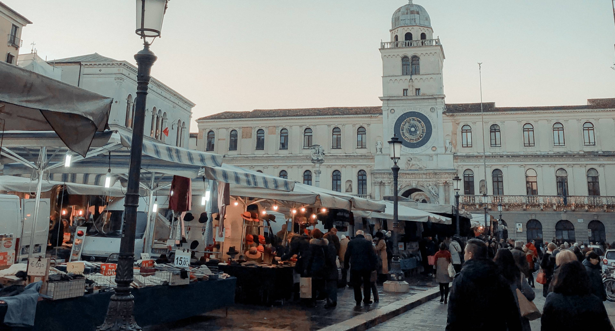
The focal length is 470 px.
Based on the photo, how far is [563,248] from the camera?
14.6 meters

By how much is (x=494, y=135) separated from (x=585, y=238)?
38.4 feet

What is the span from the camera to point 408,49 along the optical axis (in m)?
43.4

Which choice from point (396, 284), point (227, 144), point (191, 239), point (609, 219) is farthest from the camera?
point (227, 144)

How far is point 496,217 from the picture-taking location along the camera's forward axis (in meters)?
42.2

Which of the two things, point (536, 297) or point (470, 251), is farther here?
point (536, 297)

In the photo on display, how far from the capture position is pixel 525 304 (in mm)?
4066

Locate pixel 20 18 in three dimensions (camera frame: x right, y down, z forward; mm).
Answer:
(-18874, -9650, 30688)

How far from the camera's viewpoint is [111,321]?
417cm

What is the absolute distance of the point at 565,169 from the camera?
41594 mm

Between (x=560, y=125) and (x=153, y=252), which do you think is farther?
(x=560, y=125)

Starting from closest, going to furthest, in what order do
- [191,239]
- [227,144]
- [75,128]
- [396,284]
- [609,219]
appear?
1. [75,128]
2. [396,284]
3. [191,239]
4. [609,219]
5. [227,144]

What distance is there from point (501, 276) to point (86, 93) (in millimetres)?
3633

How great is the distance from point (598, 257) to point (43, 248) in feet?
38.4

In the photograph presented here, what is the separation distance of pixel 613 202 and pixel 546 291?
35515 millimetres

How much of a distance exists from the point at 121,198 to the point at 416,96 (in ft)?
105

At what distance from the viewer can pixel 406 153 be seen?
42.0m

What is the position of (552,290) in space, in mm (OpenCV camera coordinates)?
(2015, 1029, 3844)

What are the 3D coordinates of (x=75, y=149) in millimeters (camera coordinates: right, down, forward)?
(-1928, -133, 3883)

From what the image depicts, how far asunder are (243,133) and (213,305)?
41.0 metres

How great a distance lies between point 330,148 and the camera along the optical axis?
148 feet

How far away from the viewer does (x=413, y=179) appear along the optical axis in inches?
1626
